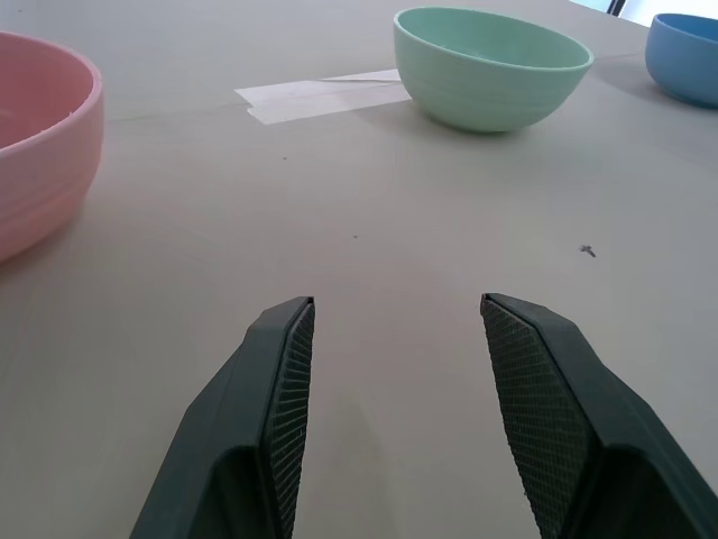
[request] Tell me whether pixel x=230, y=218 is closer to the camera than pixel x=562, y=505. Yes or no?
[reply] No
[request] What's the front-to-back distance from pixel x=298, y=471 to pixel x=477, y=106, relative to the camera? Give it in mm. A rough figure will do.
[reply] 194 millimeters
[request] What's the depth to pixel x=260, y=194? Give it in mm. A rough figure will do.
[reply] 230 millimeters
